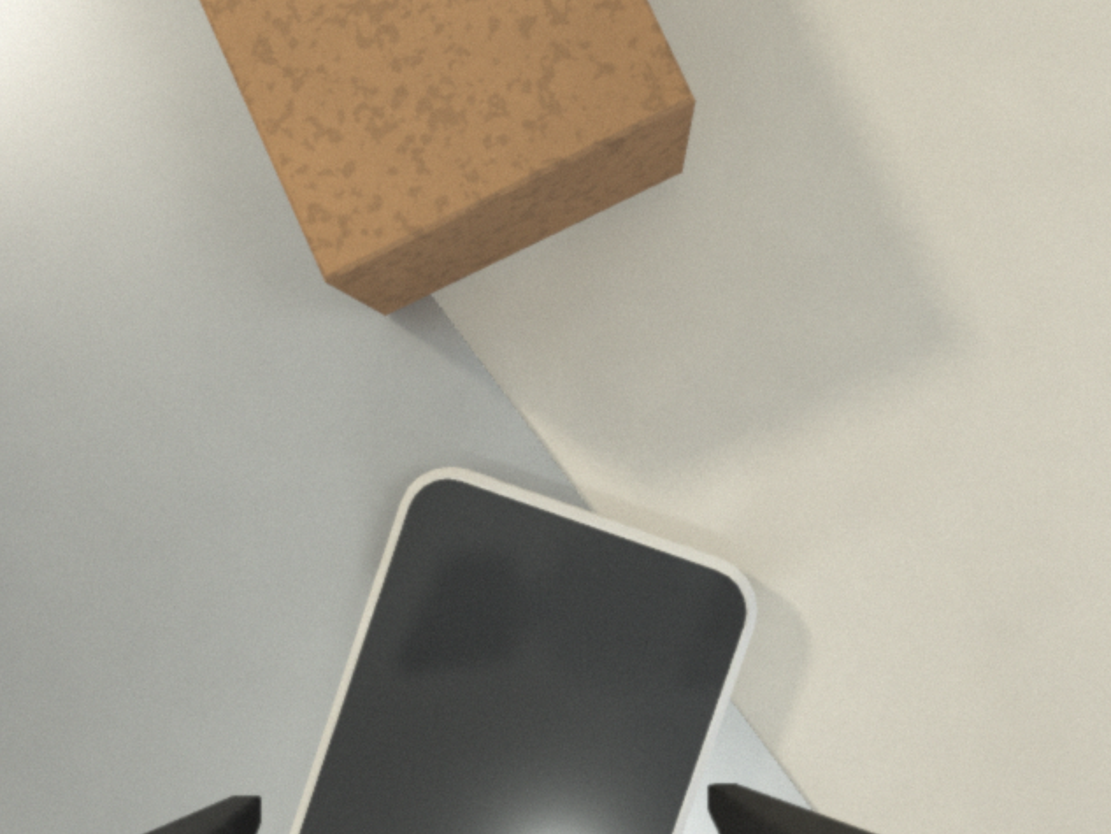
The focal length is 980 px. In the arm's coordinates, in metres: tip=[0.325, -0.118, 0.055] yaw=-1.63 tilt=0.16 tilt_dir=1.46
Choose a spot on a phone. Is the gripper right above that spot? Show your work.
Phone: at (516, 713)
Where the gripper would land: (519, 722)
Gap right in the image ≈ -0.001 m
Gap up in the image ≈ 0.001 m
Image right, in the arm's axes = (cos(yaw), sin(yaw)) = (cos(-1.63), sin(-1.63)) = (-0.059, -0.998)
Image up, in the arm's axes = (-sin(yaw), cos(yaw)) = (0.998, -0.059)
Move = gap right × image right + gap up × image up = -0.001 × (-0.059, -0.998) + 0.001 × (0.998, -0.059) = (0.001, 0.001) m
Target = tip + move = (0.325, -0.118) + (0.001, 0.001) = (0.326, -0.117) m
Length of the move = √(0.001² + 0.001²) = 0.001 m
Lined up (within 0.02 m)? 0.001 < 0.02, so yes
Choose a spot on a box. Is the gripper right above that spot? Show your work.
Box: at (448, 107)
Where the gripper would land: (519, 722)
Gap right in the image ≈ -0.007 m
Gap up in the image ≈ 0.103 m
Image right, in the arm's axes = (cos(yaw), sin(yaw)) = (cos(-1.63), sin(-1.63)) = (-0.059, -0.998)
Image up, in the arm's axes = (-sin(yaw), cos(yaw)) = (0.998, -0.059)
Move = gap right × image right + gap up × image up = -0.007 × (-0.059, -0.998) + 0.103 × (0.998, -0.059) = (0.103, 0.001) m
Target = tip + move = (0.325, -0.118) + (0.103, 0.001) = (0.428, -0.117) m
Length of the move = √(0.103² + 0.001²) = 0.103 m
Lined up (within 0.02 m)? 0.103 ≥ 0.02, so no
